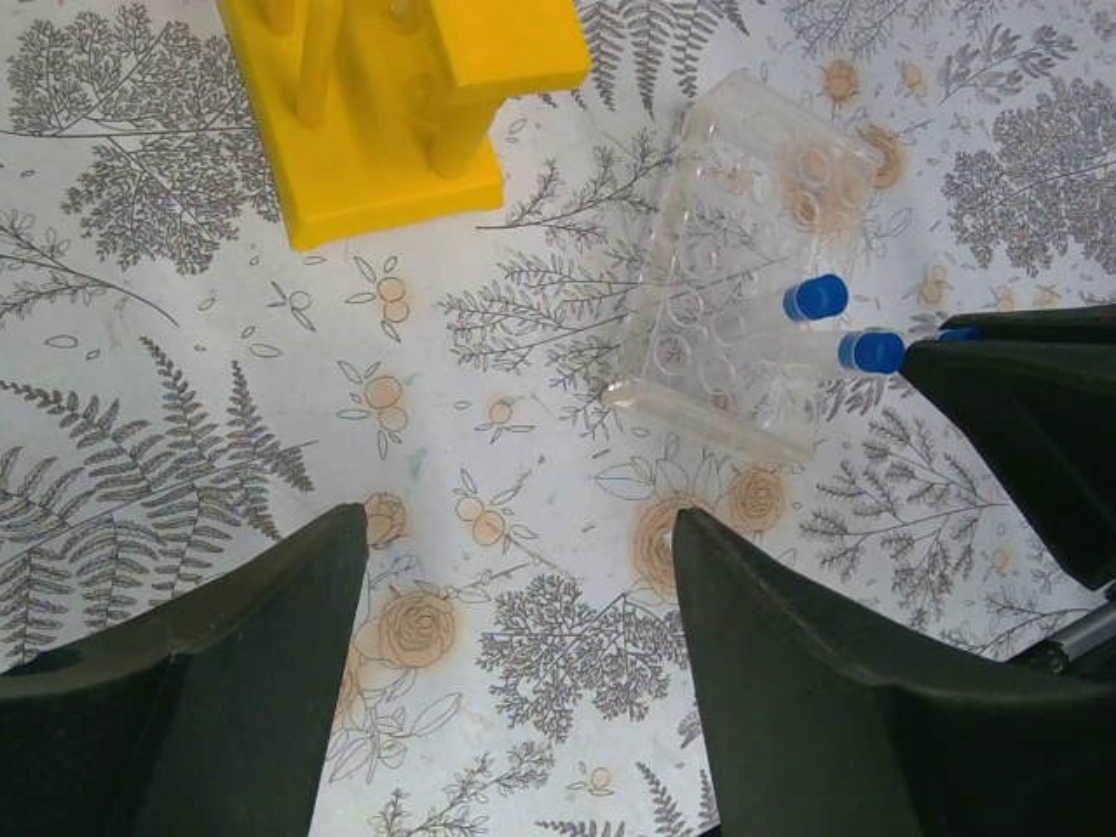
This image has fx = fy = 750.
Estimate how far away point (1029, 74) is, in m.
0.387
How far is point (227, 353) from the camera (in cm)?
24.6
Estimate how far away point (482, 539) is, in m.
0.269
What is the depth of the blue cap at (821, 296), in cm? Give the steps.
Real size ≈ 1.8 cm
Opposite edges: (783, 306), (846, 291)
Size in the image = √((846 − 783)² + (306 − 291)²) = 65 px
Distance = focal length × real size ÷ size in the image = 750 × 1.8 ÷ 65 = 20.8 cm
